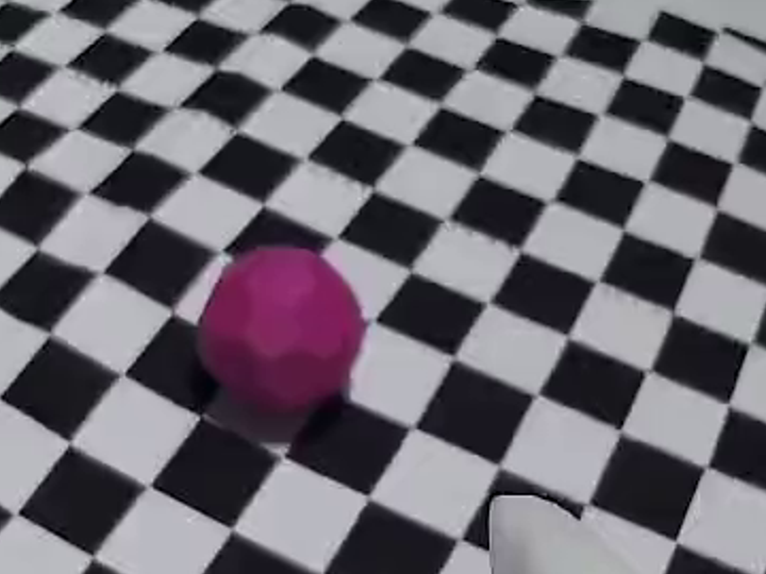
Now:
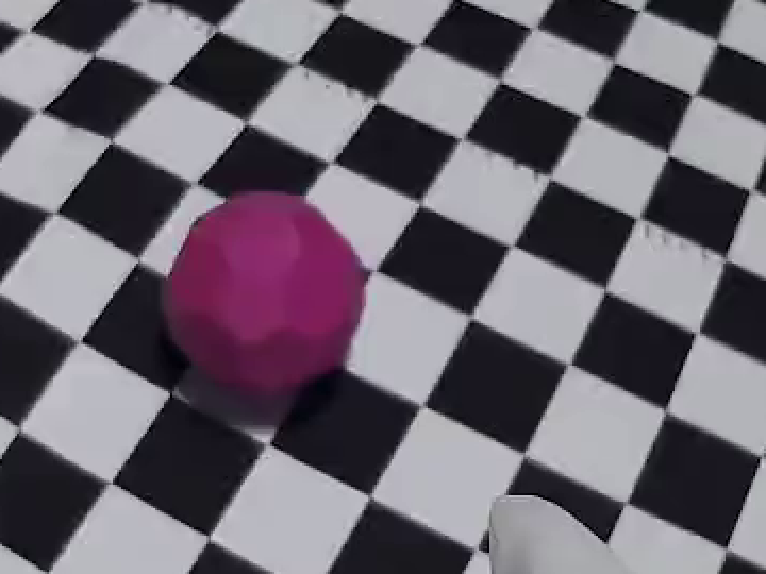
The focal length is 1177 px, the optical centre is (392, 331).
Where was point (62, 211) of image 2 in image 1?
[108, 271]
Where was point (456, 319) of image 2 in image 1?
[441, 360]
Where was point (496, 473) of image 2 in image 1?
[477, 481]
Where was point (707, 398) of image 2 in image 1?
[658, 422]
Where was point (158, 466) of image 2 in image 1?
[189, 473]
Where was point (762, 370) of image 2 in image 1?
[706, 400]
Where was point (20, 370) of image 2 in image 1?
[71, 397]
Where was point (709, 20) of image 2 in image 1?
[661, 121]
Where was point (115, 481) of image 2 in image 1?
[153, 485]
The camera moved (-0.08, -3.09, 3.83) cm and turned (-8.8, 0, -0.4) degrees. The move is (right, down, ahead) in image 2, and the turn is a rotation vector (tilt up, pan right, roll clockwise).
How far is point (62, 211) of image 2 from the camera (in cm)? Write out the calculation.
Same point in image 1: (108, 271)
Lens distortion: too large to triangulate
Depth ≈ 22.2 cm
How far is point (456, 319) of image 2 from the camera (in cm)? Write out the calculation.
Same point in image 1: (441, 360)
Lens distortion: small
With the camera's turn undone = (441, 360) rotated by (8.8, 0, 0.4) degrees = (442, 179)
Parallax in y = 179 - 319 = -140 px
Pixels from centre = 179 - 331 = -152 px
Depth = (focal length * move down - pixels from centre * move ahead) / parallax = (1177 * (-3.09) - (-152) * 3.83) / (-140) = (-3636.93 - (-582.16)) / (-140) = -3054.77 / (-140) = 21.8 cm
